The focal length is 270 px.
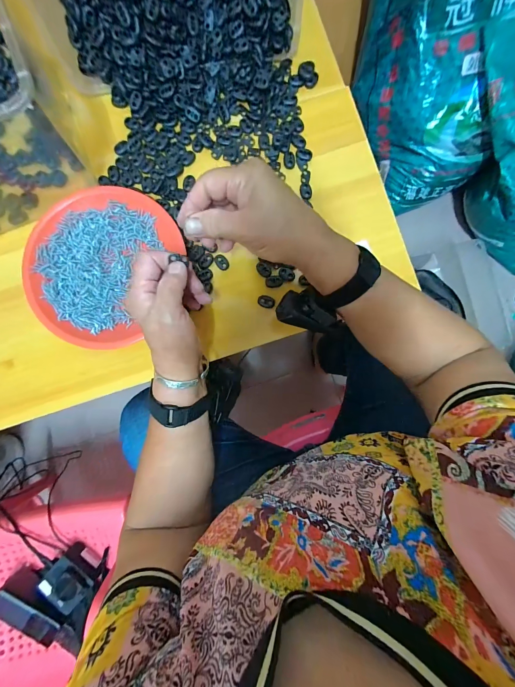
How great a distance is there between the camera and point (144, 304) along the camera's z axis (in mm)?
242

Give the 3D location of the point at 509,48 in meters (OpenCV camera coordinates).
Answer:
(0.554, -0.649, 0.598)

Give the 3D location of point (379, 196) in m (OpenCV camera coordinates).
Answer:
(0.160, -0.193, 0.356)

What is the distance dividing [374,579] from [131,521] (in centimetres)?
26.1

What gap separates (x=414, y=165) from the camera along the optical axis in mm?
724

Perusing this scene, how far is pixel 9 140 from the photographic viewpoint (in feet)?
1.183

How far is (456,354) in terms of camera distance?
0.874 feet

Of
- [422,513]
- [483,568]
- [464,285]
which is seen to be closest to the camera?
[483,568]

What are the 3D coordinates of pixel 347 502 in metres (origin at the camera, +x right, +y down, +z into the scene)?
(0.072, 0.128, 0.218)

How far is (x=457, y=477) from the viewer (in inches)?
7.63

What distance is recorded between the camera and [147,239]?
0.349m

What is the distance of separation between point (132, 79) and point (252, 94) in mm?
152

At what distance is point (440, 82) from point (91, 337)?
35.01 inches

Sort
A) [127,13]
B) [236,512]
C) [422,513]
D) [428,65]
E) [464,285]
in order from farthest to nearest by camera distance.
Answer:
[464,285] > [428,65] > [127,13] > [236,512] > [422,513]

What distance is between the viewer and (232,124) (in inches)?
14.22

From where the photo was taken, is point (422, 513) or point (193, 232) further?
point (193, 232)

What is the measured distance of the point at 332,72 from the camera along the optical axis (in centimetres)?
36.5

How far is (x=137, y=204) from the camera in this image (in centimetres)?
33.9

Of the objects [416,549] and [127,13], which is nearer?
[416,549]

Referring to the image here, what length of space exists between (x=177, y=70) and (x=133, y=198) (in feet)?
0.561

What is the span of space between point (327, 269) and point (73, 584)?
0.657 metres

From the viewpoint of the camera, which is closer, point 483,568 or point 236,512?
point 483,568

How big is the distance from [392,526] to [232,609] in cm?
12.3
